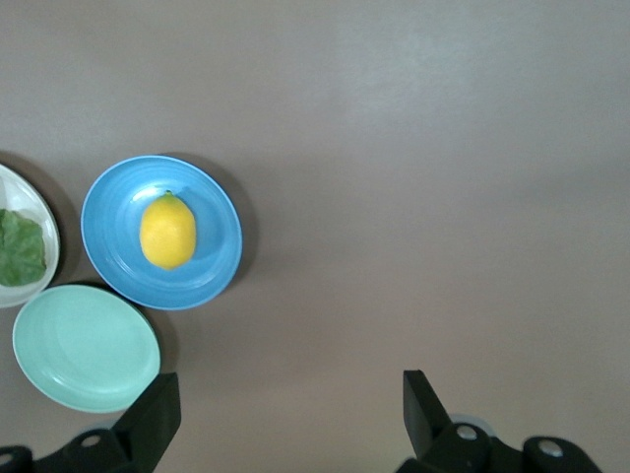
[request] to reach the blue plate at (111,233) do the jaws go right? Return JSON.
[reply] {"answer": false}
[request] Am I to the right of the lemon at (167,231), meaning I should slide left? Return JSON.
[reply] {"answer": true}
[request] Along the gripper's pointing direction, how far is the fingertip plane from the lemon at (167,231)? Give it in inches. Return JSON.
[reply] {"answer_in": 10.6}
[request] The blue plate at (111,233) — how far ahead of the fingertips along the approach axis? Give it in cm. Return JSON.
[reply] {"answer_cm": 32.0}
